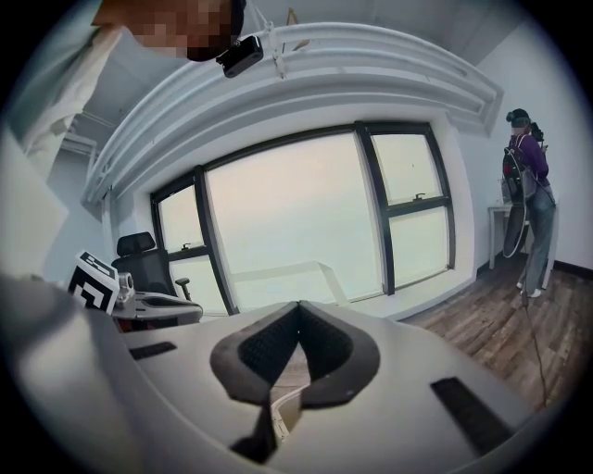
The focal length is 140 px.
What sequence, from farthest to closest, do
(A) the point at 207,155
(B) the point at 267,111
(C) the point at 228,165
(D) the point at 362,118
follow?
(C) the point at 228,165 → (A) the point at 207,155 → (D) the point at 362,118 → (B) the point at 267,111

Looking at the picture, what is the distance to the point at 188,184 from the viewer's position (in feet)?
4.230

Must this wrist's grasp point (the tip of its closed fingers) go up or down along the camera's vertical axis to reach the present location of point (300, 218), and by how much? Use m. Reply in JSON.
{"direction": "up", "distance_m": 0.190}

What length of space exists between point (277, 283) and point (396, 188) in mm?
1507

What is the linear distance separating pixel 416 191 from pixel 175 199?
2699mm

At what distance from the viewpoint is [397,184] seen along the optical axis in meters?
1.147

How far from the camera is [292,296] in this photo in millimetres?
1350

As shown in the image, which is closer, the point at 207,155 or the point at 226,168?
the point at 207,155

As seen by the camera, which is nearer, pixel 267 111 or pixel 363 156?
pixel 267 111

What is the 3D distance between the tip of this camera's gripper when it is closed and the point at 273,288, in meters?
1.376

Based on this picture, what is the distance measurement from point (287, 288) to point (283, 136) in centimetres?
149.4

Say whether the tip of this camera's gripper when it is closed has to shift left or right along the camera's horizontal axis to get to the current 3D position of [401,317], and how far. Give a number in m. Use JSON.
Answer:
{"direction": "right", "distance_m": 0.888}

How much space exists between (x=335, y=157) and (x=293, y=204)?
1.980 feet

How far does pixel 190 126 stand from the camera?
35.40 inches

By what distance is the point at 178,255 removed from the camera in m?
1.393

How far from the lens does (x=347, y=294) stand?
129.5 centimetres

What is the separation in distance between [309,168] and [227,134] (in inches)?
30.39

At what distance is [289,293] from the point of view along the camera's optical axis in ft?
4.428

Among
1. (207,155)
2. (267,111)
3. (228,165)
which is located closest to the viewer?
(267,111)

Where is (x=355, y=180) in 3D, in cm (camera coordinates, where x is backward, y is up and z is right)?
(-120.5, 49.4, 54.0)

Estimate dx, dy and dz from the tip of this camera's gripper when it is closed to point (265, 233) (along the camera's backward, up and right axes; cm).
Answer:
(-121.2, 4.4, -30.2)

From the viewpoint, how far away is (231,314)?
1.325 m

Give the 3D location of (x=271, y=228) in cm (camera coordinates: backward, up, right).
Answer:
(-130.9, 4.4, -25.3)

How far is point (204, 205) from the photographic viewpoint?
1.271 meters

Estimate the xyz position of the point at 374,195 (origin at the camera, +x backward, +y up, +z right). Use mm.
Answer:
(-1138, 333, 693)

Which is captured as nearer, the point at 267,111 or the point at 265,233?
the point at 267,111

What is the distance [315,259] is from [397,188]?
1.061m
